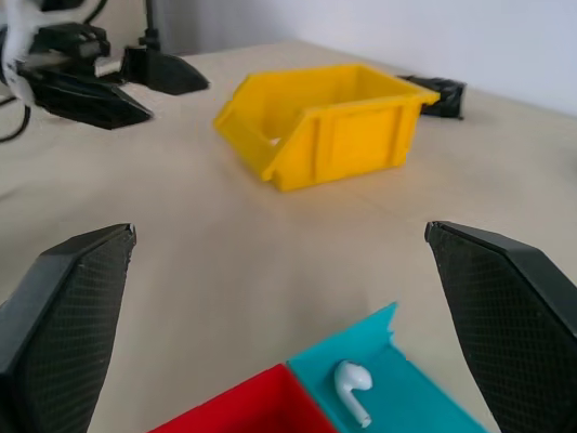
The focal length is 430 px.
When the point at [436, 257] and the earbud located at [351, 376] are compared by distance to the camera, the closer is the point at [436, 257].
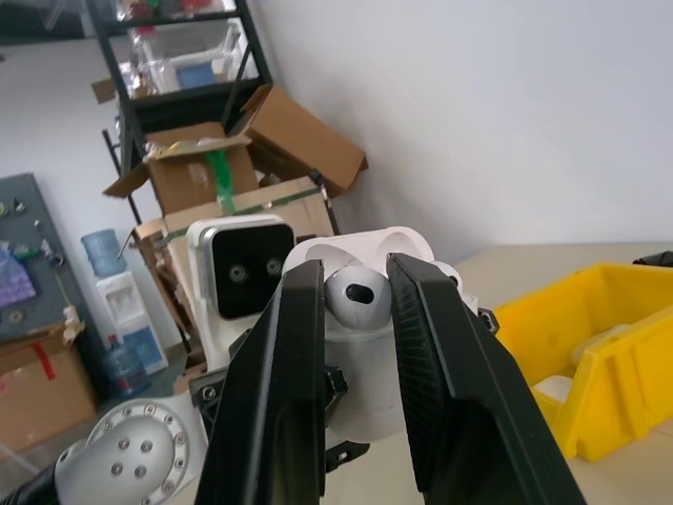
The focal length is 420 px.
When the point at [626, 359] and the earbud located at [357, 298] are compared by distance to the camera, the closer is the earbud located at [357, 298].
